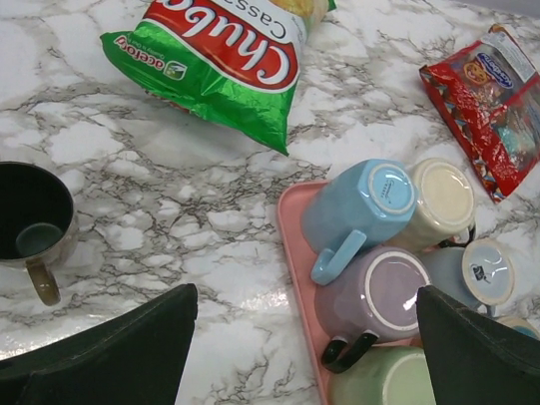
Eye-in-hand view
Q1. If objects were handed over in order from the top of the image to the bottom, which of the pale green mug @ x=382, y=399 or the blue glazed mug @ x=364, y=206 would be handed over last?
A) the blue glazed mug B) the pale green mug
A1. B

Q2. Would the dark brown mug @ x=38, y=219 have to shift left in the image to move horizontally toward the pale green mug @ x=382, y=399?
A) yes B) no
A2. B

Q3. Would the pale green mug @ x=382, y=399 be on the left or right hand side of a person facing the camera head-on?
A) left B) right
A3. A

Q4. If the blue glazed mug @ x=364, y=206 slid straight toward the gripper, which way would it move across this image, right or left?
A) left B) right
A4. A

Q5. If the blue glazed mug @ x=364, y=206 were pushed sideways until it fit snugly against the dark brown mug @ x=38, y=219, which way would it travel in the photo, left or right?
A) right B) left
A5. B

